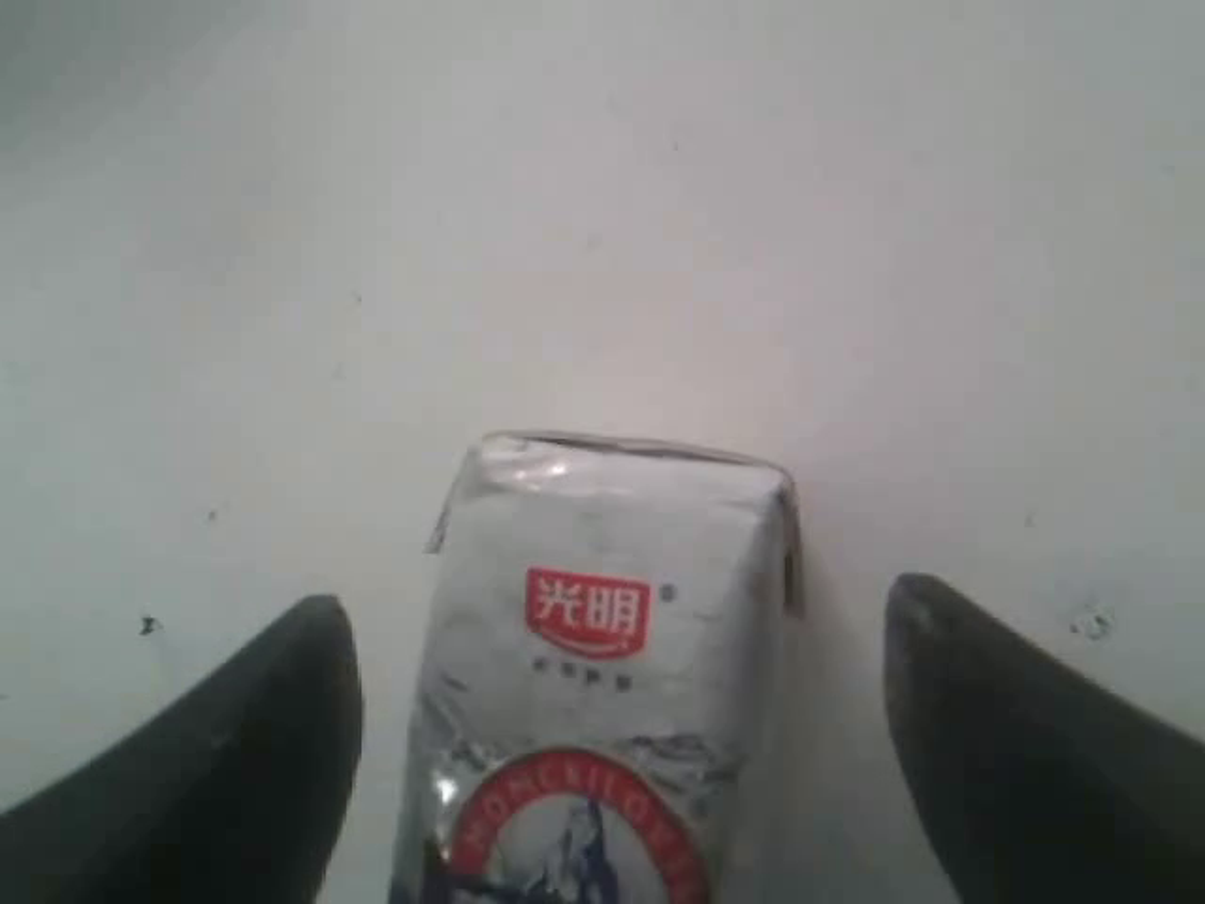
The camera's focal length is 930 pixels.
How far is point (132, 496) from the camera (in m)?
0.178
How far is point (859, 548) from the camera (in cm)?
16.0
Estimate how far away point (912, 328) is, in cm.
16.0
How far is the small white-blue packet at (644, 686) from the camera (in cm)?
12.8
